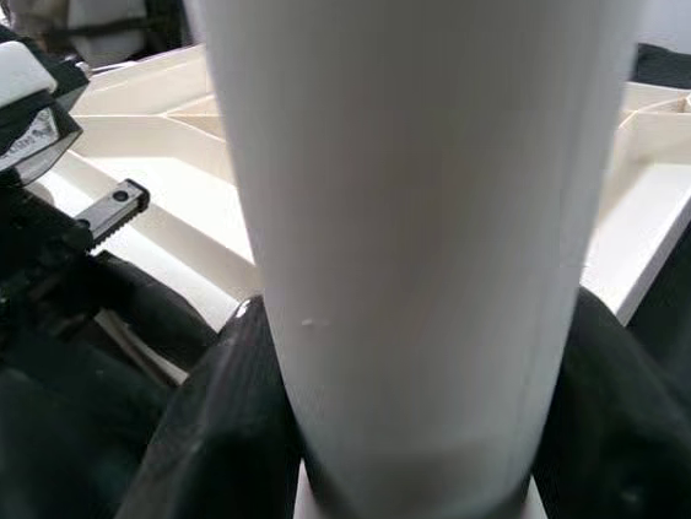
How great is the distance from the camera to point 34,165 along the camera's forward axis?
0.479 ft

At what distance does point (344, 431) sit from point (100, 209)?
0.485ft

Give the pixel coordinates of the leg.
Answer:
[413,225]

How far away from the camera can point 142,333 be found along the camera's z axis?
17.7 cm

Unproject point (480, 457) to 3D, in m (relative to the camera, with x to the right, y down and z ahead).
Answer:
(0.016, 0.023, 0.058)

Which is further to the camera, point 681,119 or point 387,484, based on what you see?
point 681,119

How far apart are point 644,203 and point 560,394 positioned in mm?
257

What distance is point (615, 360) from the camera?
5.8 cm

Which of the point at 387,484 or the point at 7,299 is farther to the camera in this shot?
the point at 7,299

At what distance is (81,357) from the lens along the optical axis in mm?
152

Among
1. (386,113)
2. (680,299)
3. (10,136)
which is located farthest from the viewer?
(680,299)

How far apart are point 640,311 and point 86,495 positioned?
0.743 ft

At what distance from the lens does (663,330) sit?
204mm

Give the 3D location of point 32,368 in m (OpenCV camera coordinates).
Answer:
(-0.091, 0.032, 0.147)

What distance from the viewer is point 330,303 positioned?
53mm

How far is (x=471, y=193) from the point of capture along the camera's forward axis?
50 mm

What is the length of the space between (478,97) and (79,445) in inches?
7.29

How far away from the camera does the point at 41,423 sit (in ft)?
0.60
